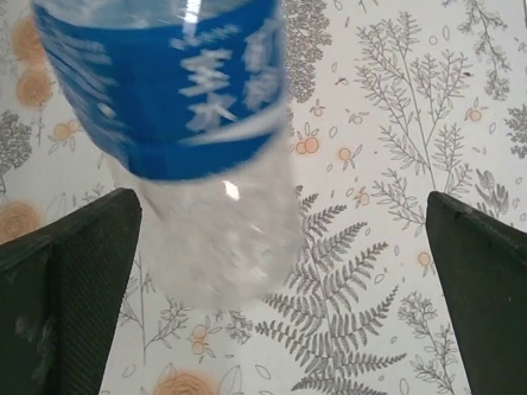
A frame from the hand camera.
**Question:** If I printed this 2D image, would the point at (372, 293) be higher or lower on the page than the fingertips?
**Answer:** lower

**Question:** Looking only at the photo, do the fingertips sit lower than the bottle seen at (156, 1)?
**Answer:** yes

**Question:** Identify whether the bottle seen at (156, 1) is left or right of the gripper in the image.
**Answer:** left

